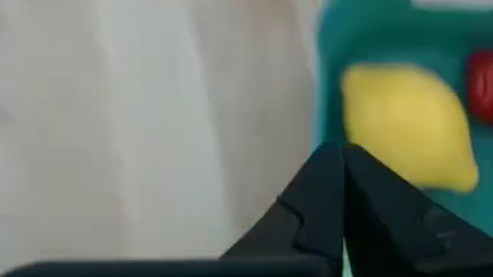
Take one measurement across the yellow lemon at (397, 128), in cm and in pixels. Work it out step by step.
Physical size ~ 4.5 cm
Edge pixels: (346, 128), (467, 128)
Size in the image = 467 - 346 = 121 px
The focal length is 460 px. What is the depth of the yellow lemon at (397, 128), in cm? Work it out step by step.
Depth = focal length * physical size / size in the image = 460 * 4.5 / 121 = 17.1 cm
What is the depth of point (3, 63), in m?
0.22
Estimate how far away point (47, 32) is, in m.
0.22
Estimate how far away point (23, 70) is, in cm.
21.8
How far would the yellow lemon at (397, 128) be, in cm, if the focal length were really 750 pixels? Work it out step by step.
Depth = focal length * physical size / size in the image = 750 * 4.5 / 121 = 27.9 cm
